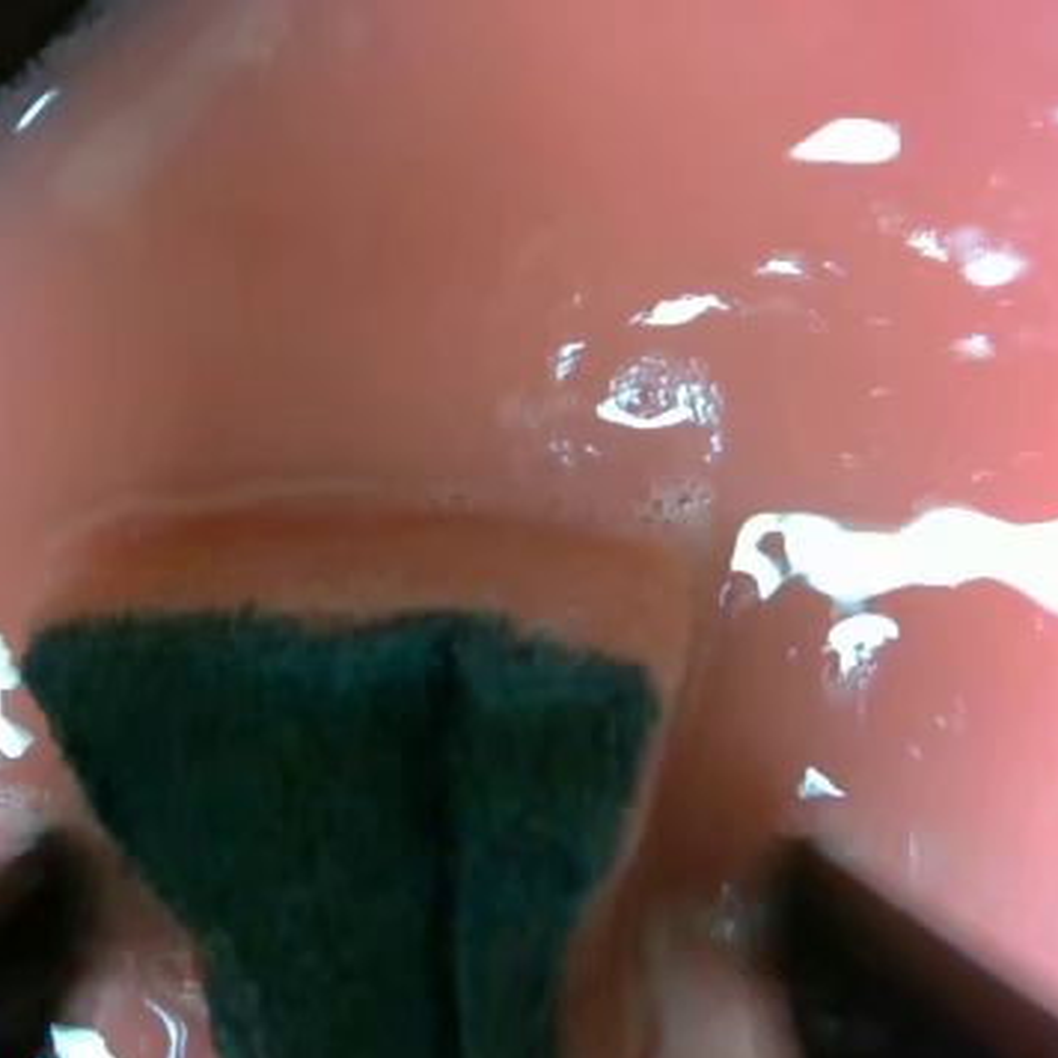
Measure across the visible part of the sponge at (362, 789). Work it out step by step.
Actual size ~ 4.5 cm
Endpoints: (84, 789), (643, 789)
Apparent size = 643 - 84 = 559 px
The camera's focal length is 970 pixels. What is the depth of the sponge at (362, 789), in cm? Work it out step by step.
Distance from the camera = focal length * actual size / apparent size = 970 * 4.5 / 559 = 7.8 cm
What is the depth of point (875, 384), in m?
0.081
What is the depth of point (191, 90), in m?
0.076
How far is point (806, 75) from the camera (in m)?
0.076
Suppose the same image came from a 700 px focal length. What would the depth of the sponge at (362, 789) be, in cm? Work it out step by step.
Distance from the camera = focal length * actual size / apparent size = 700 * 4.5 / 559 = 5.6 cm
